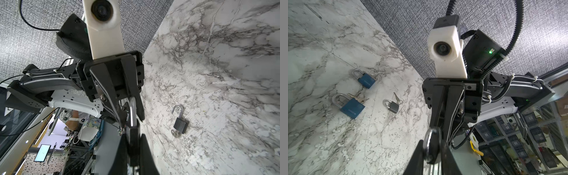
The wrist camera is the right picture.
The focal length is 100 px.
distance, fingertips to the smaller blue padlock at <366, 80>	288 millimeters
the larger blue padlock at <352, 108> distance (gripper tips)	227 millimeters
